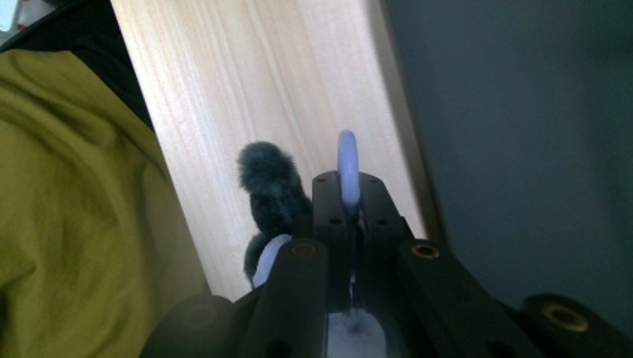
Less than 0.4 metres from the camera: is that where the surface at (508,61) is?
yep

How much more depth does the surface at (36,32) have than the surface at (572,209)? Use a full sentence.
The extra depth of the surface at (36,32) over the surface at (572,209) is 0.190 metres.

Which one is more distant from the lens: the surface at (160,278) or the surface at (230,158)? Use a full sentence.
From the camera's viewpoint, the farther of the surface at (160,278) and the surface at (230,158) is the surface at (160,278).

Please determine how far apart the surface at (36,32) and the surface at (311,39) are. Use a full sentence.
The 3D distance between the surface at (36,32) and the surface at (311,39) comes to 0.365 metres.

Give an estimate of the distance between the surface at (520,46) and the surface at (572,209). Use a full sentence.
The surface at (520,46) and the surface at (572,209) are 0.089 metres apart.

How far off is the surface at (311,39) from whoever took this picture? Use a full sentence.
In camera coordinates, the surface at (311,39) has a depth of 0.180 metres.

